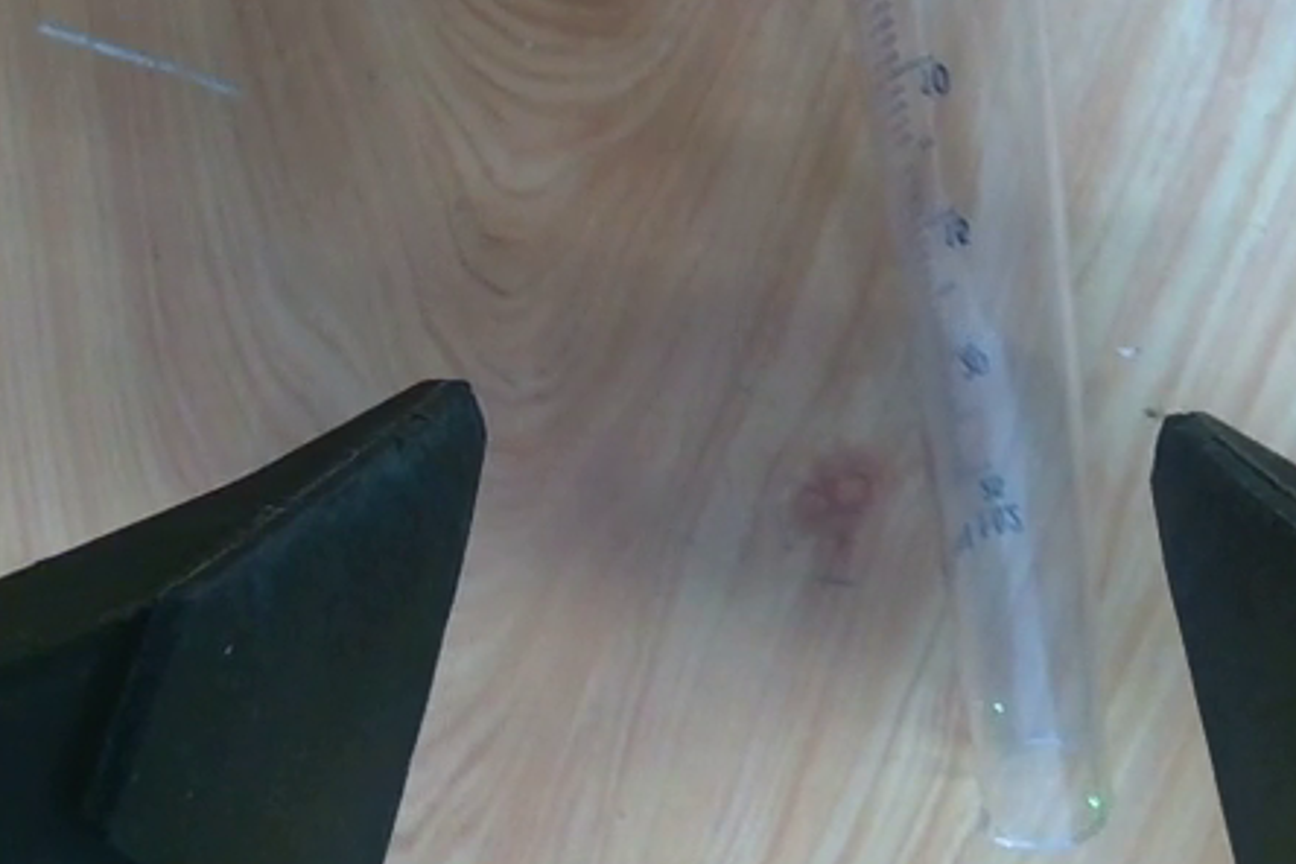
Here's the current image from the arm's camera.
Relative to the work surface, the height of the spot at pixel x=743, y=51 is 0.000 m.
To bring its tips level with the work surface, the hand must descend 0.020 m.
